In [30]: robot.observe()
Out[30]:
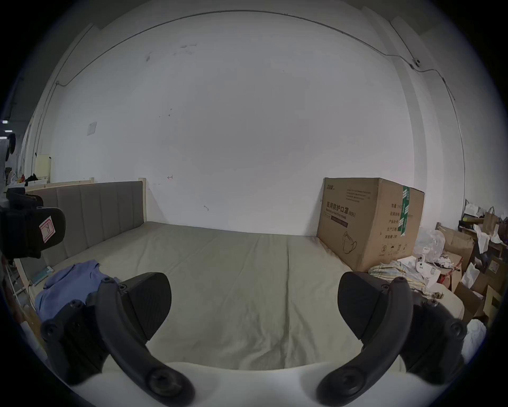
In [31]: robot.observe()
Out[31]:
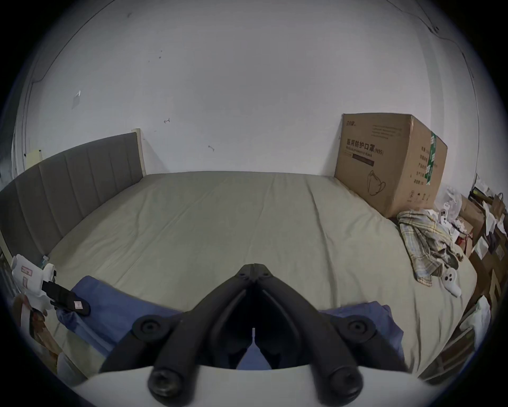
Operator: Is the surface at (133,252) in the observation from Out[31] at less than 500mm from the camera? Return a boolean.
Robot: True
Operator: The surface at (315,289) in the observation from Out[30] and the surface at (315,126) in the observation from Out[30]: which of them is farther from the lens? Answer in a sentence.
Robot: Between the surface at (315,289) in the observation from Out[30] and the surface at (315,126) in the observation from Out[30], the object deeper in the scene is the surface at (315,126) in the observation from Out[30].
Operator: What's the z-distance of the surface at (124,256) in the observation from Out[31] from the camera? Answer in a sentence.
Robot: The distance between the lens and the surface at (124,256) in the observation from Out[31] is 299mm.
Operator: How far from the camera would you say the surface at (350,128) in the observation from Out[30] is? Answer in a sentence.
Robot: The range from the camera to the surface at (350,128) in the observation from Out[30] is 1036mm.
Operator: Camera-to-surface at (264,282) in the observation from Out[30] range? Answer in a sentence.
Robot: The camera sees the surface at (264,282) in the observation from Out[30] at a depth of 555mm.
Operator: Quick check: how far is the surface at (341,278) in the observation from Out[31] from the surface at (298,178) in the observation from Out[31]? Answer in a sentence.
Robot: In the real scene, the surface at (341,278) in the observation from Out[31] and the surface at (298,178) in the observation from Out[31] are separated by 729mm, point to point.
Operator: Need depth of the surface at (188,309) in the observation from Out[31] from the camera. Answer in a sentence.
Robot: The camera is separated from the surface at (188,309) in the observation from Out[31] by 218mm.
